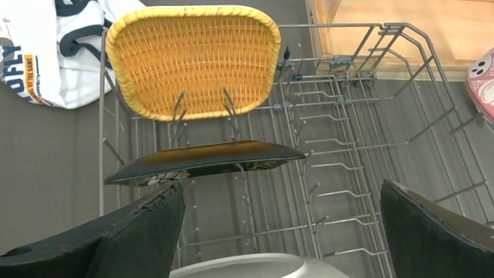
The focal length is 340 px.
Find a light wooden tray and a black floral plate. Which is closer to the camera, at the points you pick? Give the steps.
Light wooden tray: pixel (447, 15), depth ≈ 75.8 cm
Black floral plate: pixel (214, 158), depth ≈ 31.9 cm
Compare the depths: 31.9 < 75.8
Closer to the camera: black floral plate
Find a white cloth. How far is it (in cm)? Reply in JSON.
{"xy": [49, 41], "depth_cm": 51.8}
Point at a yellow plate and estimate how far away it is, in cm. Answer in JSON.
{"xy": [197, 58], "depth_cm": 42.4}
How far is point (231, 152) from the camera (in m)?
0.332
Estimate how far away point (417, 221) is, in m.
0.106
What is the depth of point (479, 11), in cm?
77.9
